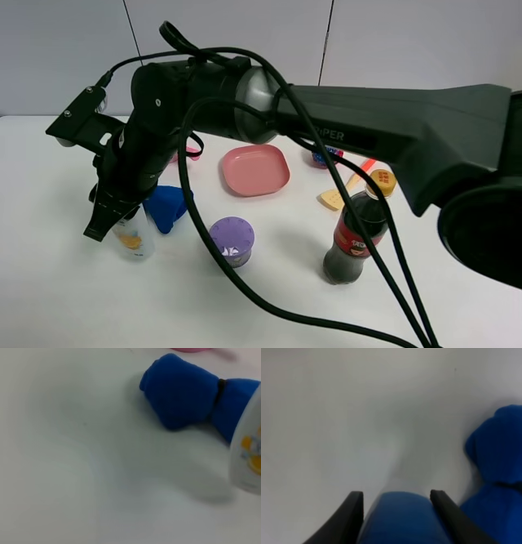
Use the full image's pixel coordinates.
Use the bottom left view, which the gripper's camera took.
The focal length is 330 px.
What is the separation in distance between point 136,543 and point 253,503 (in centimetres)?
14.0

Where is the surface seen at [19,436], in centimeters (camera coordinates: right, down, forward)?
(-13.5, -1.2, 40.1)

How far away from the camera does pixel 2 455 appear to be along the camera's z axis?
0.39 metres

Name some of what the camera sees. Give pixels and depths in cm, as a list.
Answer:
- blue cloth (196, 397): 37.7 cm

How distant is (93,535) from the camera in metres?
0.35

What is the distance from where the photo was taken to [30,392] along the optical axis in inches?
17.00

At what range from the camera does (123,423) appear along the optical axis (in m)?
0.42

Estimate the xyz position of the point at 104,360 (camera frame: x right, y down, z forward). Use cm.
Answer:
(-3.8, -12.5, 46.8)

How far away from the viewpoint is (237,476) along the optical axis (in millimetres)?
307

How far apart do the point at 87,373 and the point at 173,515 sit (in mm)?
225

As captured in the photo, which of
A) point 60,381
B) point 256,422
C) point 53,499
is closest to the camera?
point 256,422

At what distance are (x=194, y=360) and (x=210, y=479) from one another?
186mm

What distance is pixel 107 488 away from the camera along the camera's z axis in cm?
37.7

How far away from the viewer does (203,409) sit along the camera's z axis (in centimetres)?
38.8

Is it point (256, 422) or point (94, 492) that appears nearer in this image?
point (256, 422)

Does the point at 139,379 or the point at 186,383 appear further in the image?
the point at 139,379

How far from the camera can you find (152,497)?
1.234 feet

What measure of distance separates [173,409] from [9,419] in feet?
0.67
